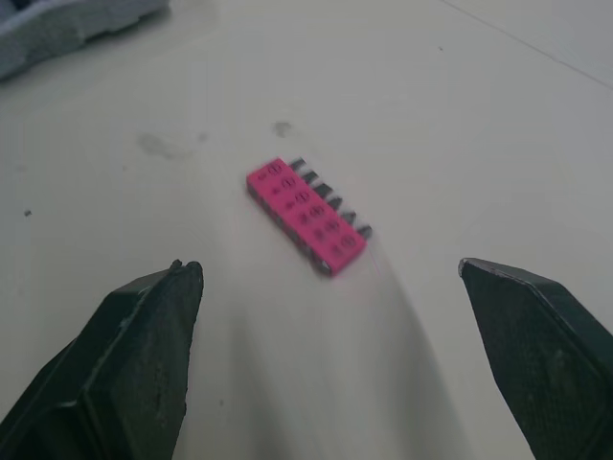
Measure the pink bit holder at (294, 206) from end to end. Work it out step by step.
Real size: about 5.1 cm
Edge pixels: (257, 170), (352, 261)
Size in pixels = sqrt((352 - 257)^2 + (261 - 170)^2) = 132 px
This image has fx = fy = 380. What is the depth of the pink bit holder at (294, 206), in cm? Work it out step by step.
Distance = focal length * real size / size in pixels = 380 * 5.1 / 132 = 14.7 cm
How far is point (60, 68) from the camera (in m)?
0.176
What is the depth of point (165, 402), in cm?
7.0
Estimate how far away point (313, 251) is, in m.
0.134
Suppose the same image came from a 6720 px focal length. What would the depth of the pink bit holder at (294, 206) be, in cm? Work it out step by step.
Distance = focal length * real size / size in pixels = 6720 * 5.1 / 132 = 259.6 cm
